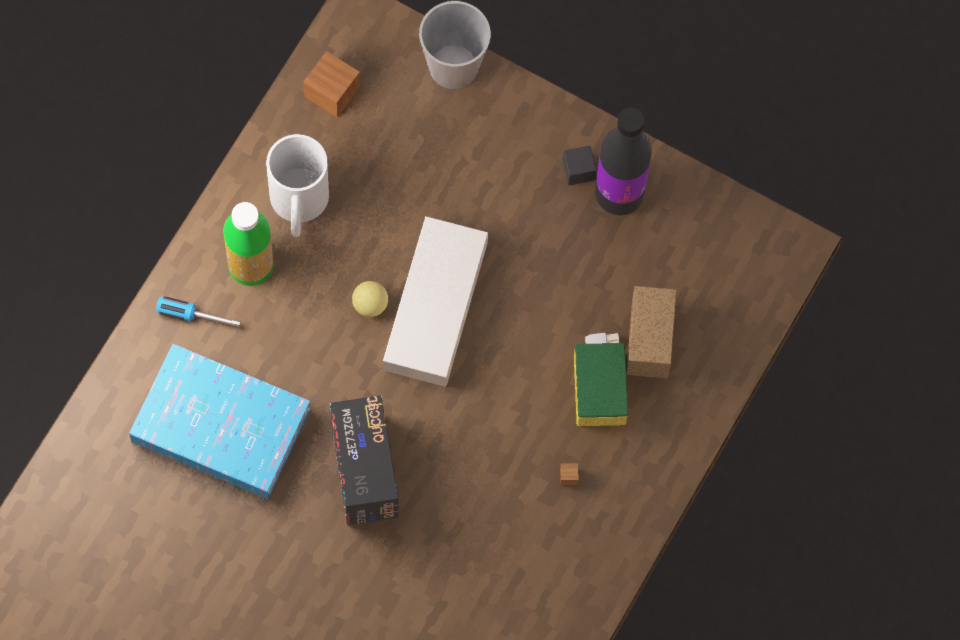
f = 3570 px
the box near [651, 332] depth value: 13.8 ft.
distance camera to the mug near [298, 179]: 14.2 ft.
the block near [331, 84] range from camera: 14.2 ft.
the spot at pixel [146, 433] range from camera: 13.7 ft.
